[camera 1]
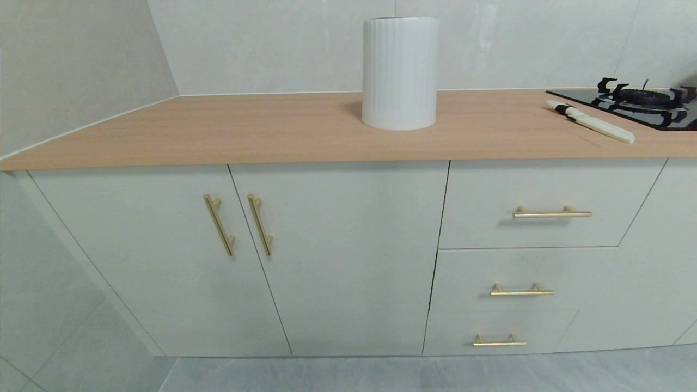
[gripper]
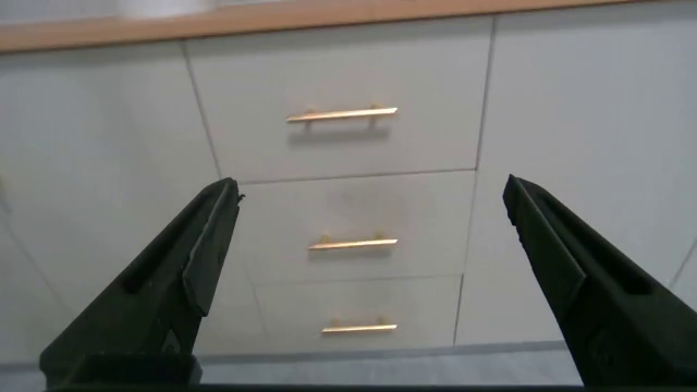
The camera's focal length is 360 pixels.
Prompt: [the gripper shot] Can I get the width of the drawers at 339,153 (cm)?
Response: 22.2 centimeters

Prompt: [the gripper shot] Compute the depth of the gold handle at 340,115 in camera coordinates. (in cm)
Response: 53.1 centimeters

